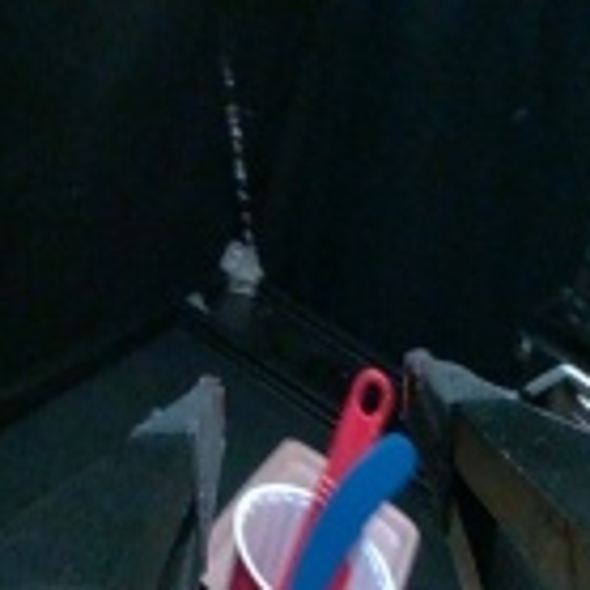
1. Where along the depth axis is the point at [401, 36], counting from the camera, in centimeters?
The point at [401, 36] sits about 86.9 cm away.
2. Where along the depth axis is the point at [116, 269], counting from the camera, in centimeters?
The point at [116, 269] sits about 70.4 cm away.
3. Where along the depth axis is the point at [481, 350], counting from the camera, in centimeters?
The point at [481, 350] sits about 90.6 cm away.
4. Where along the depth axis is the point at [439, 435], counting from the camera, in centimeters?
The point at [439, 435] sits about 12.4 cm away.
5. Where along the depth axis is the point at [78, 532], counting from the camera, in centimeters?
The point at [78, 532] sits about 8.5 cm away.
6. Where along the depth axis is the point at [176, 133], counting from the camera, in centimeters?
The point at [176, 133] sits about 72.9 cm away.
